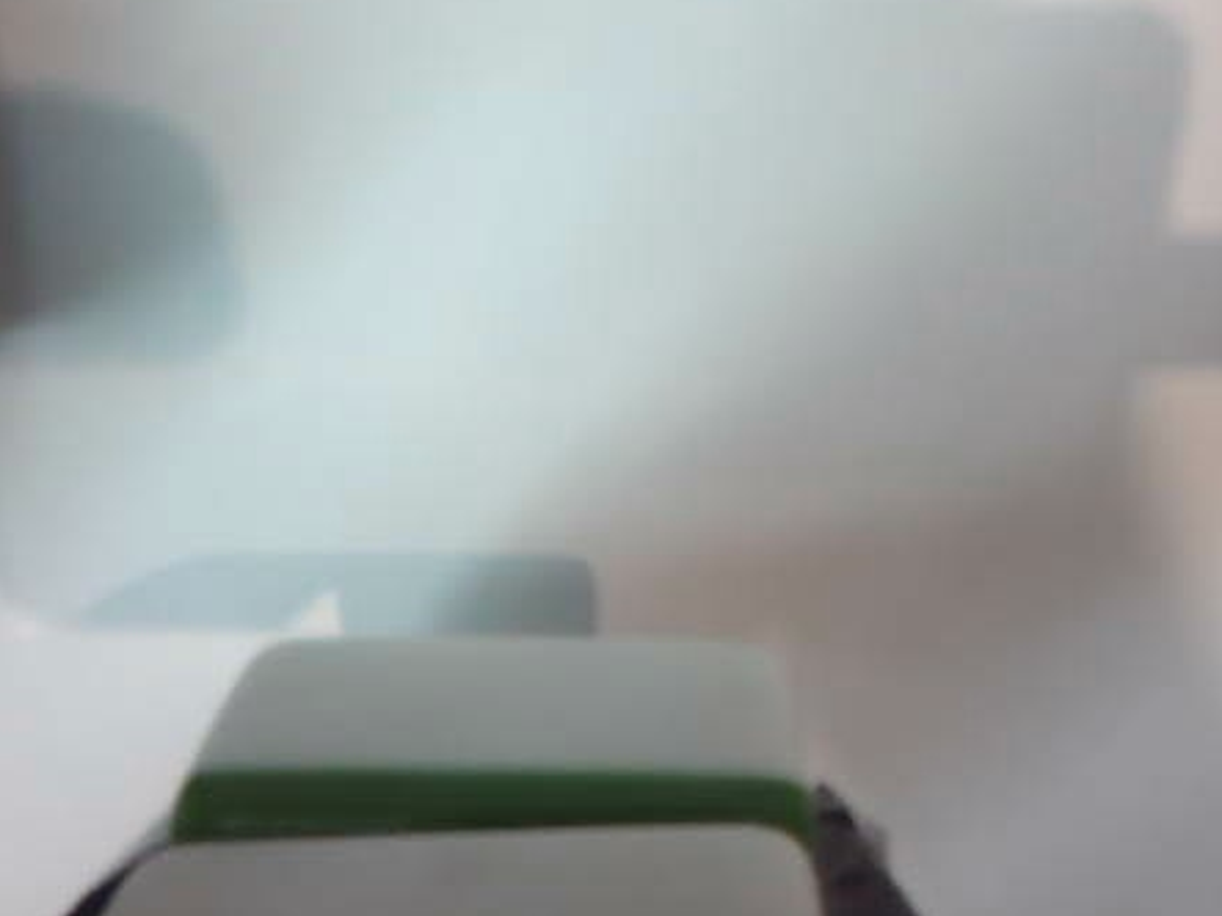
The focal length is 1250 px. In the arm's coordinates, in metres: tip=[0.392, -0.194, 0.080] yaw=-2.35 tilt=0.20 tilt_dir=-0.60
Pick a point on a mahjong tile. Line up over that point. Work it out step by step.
Mahjong tile: pixel (486, 873)
Spot straight below the gripper: (562, 573)
Gap right in the picture ≈ 0.000 m
Gap up in the picture ≈ 0.011 m, after correcting for the viewing angle (in raw pixels, the point is below the landing spot)
Picture right, in the arm's axes = (cos(yaw), sin(yaw)) = (cos(-2.35), sin(-2.35)) = (-0.703, -0.711)
Picture up, in the arm's axes = (-sin(yaw), cos(yaw)) = (0.711, -0.703)
Move = gap right × picture right + gap up × picture up = 0.000 × (-0.703, -0.711) + 0.011 × (0.711, -0.703) = (0.008, -0.008) m
New position = tip + move = (0.392, -0.194) + (0.008, -0.008) = (0.400, -0.202) m
Distance to move = √(0.008² + (-0.008)²) = 0.011 m
Lined up before the move (within 0.02 m)? 0.011 < 0.02, so yes
